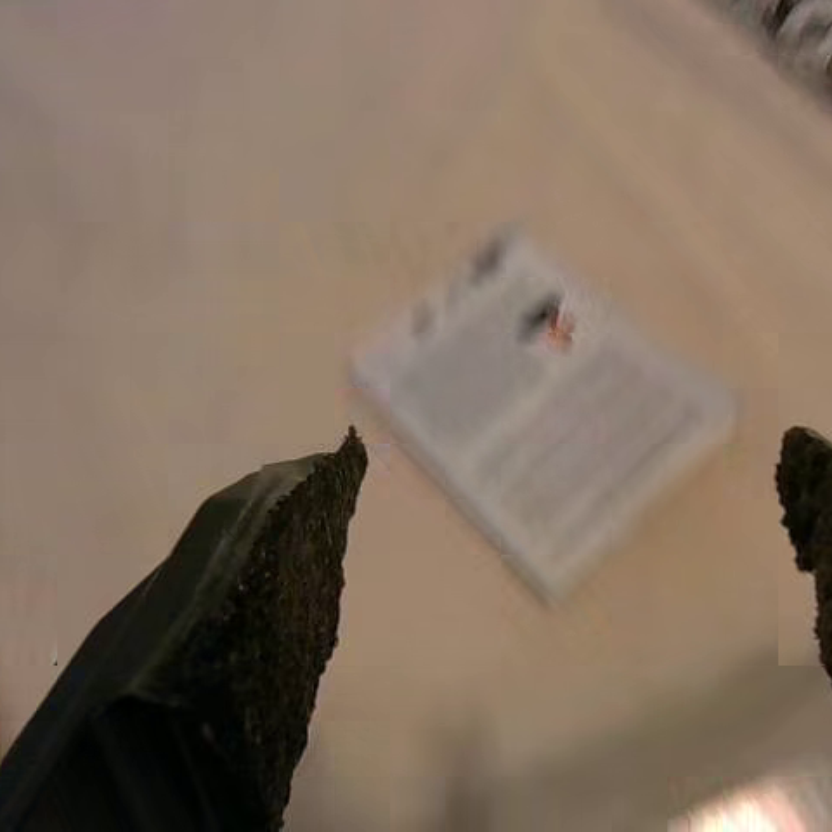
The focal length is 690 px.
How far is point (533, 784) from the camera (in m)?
0.33
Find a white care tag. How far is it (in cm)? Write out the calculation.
Position in the image: (545, 415)
Edge pixels: (444, 489), (623, 320)
Apparent span = √((623 - 444)² + (489 - 320)²) = 246 px
Physical span ≈ 14.7 cm
Depth = focal length × physical span / apparent span = 690 × 14.7 / 246 = 41.2 cm
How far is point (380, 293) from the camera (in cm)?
45.7
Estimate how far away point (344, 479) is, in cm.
10.5
